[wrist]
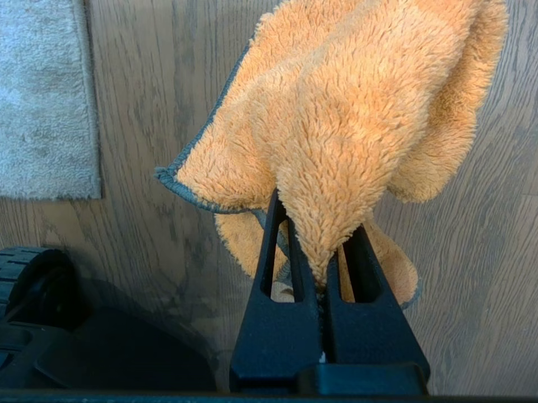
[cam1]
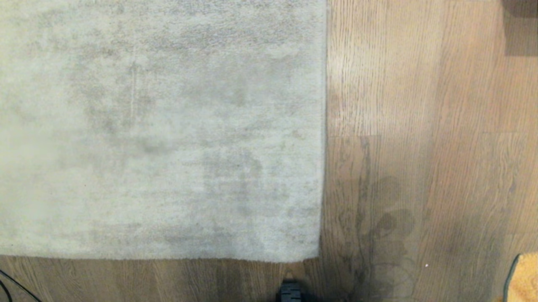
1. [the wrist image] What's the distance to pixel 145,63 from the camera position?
The depth of pixel 145,63 is 410 millimetres.
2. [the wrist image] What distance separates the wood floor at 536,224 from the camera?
The distance from the camera to the wood floor at 536,224 is 454 millimetres.
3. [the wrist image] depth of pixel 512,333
The photo places pixel 512,333 at a depth of 523 millimetres.
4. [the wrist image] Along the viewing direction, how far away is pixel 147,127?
Pixel 147,127 appears at a camera distance of 438 millimetres.
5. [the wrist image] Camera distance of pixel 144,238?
Pixel 144,238 sits 496 millimetres from the camera.
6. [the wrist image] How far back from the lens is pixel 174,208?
From the look of it, pixel 174,208 is 477 millimetres from the camera.
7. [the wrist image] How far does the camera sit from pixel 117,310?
Looking through the camera, pixel 117,310 is about 515 millimetres away.
